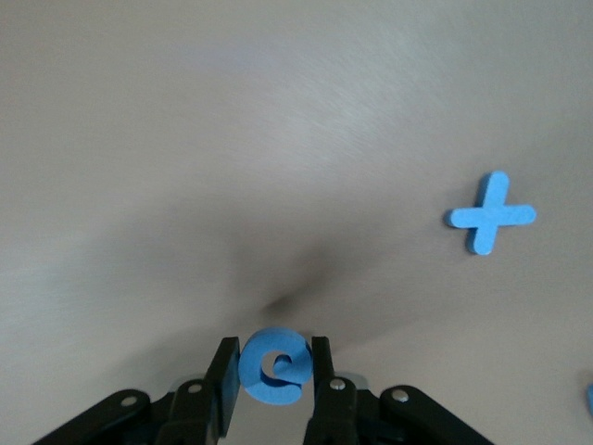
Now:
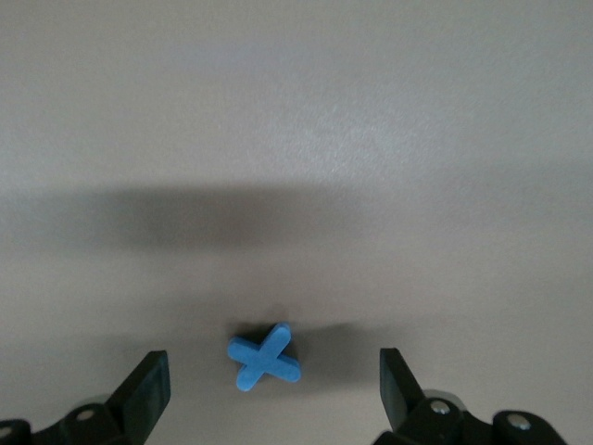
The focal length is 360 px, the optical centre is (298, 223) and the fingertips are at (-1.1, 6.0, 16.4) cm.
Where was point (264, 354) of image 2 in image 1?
[490, 208]
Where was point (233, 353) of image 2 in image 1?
[458, 220]
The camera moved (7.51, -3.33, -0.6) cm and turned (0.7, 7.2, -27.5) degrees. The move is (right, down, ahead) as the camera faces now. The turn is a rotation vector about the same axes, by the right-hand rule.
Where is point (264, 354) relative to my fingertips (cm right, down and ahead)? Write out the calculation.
Match in image 1: (490, 208)
Lens distortion: small
Corrected for the turn = (490, 208) rotated by (-0.7, -7.2, 27.5) degrees = (422, 288)
Shift in x = 422 - 264 = 158 px
Pixels from centre = 422 - 298 = 124 px
Depth = (focal length * move right - pixels from centre * move ahead) / shift = (360 * 7.51 - 124 * (-0.6)) / 158 = (2703.6 - (-74.4)) / 158 = 2778 / 158 = 17.6 cm
Right of the camera = (x - centre x) * depth / focal length = (264 - 298) * 17.6 / 360 = -1.7 cm
Down from the camera = (y - centre y) * depth / focal length = (354 - 223) * 17.6 / 360 = 6.4 cm
From the fingertips = (right, down, depth) - fingertips = (-1.7, 6.4, 17.6) - (-1.1, 6.0, 16.4) = (-0.6, 0.4, 1.2) cm
Is that point where the fingertips would close? maybe
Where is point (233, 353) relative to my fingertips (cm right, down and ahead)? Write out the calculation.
Match in image 1: (458, 220)
Lens distortion: small
Corrected for the turn = (458, 220) rotated by (-0.7, -7.2, 27.5) degrees = (391, 285)
Shift in x = 391 - 233 = 158 px
Pixels from centre = 391 - 298 = 93 px
Depth = (focal length * move right - pixels from centre * move ahead) / shift = (360 * 7.51 - 93 * (-0.6)) / 158 = (2703.6 - (-55.8)) / 158 = 2759.4 / 158 = 17.5 cm
Right of the camera = (x - centre x) * depth / focal length = (233 - 298) * 17.5 / 360 = -3.2 cm
Down from the camera = (y - centre y) * depth / focal length = (353 - 223) * 17.5 / 360 = 6.3 cm
From the fingertips = (right, down, depth) - fingertips = (-3.2, 6.3, 17.5) - (-1.1, 6.0, 16.4) = (-2.1, 0.3, 1.1) cm
Is that point where the fingertips would close? maybe
